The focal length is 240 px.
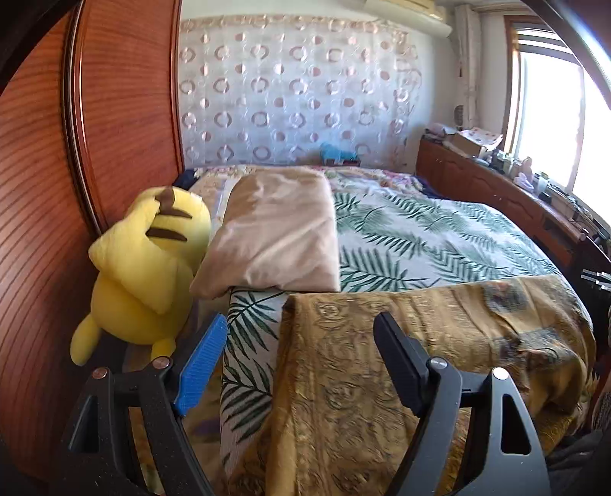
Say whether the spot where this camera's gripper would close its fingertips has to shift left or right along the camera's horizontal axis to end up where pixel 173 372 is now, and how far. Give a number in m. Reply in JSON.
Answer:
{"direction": "left", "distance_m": 0.043}

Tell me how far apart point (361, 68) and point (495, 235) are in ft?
6.366

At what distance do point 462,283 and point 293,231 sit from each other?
220 millimetres

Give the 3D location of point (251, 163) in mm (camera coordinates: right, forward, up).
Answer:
(-425, 1942, 828)

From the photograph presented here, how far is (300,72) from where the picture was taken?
150.3 centimetres

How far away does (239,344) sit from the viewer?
19.3 centimetres

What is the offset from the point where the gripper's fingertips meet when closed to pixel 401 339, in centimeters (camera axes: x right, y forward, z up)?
(4.0, -4.7, 0.2)

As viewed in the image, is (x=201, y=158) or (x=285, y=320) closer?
(x=285, y=320)

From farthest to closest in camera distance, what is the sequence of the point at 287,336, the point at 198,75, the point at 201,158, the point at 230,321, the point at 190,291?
the point at 201,158 → the point at 198,75 → the point at 190,291 → the point at 230,321 → the point at 287,336

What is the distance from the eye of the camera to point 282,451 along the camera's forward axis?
10.8cm

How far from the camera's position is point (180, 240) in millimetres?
439

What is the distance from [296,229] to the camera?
28.8 centimetres

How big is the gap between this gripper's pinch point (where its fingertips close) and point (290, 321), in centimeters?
6.4

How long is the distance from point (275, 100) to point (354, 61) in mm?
782

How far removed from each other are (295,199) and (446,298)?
0.798 feet

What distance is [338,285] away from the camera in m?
0.243

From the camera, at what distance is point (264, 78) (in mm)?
1500

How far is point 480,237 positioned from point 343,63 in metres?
1.944

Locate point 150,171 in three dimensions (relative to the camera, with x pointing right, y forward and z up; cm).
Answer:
(-57.8, 73.8, 33.2)

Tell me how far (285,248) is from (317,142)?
6.327 feet

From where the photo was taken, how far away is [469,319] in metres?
0.201

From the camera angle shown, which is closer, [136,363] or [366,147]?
[136,363]

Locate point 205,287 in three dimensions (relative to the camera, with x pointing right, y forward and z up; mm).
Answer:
(-111, 262, -35)

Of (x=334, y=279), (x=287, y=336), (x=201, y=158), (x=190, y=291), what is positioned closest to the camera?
(x=287, y=336)

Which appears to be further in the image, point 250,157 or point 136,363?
point 250,157

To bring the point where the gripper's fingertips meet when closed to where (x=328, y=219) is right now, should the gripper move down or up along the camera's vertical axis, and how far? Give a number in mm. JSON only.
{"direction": "up", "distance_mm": 85}

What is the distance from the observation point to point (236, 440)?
12.7cm
